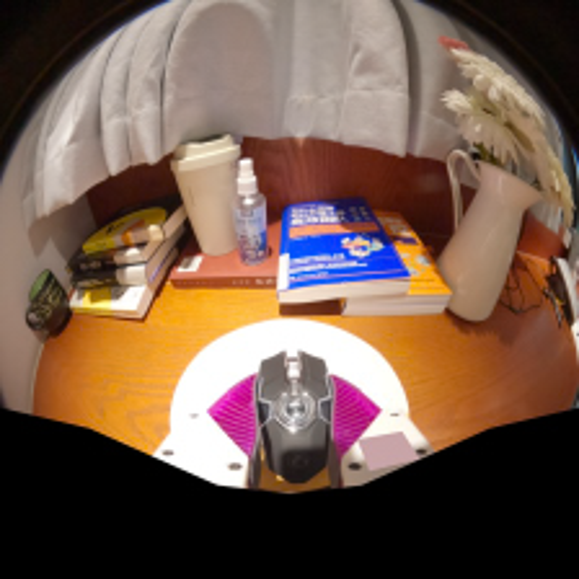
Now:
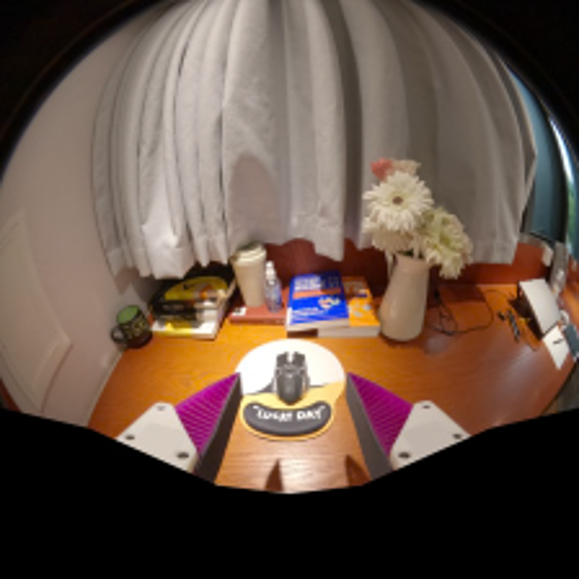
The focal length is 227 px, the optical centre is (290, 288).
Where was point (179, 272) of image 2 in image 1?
[69, 191]
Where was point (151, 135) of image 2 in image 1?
out of view
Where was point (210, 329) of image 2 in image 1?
[136, 300]
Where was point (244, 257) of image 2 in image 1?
[194, 151]
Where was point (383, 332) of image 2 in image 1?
[451, 305]
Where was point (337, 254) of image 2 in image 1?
[397, 141]
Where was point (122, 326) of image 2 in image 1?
[33, 305]
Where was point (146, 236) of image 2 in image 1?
[47, 151]
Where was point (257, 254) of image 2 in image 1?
[221, 147]
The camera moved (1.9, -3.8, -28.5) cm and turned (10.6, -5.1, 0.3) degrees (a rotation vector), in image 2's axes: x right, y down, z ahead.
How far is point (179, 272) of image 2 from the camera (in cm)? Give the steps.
Same point in image 1: (69, 191)
Lens distortion: too large to triangulate
Estimated depth ~ 44.2 cm
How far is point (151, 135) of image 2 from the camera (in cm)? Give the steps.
Same point in image 1: out of view, so can't triangulate
Estimated depth ~ 31.6 cm
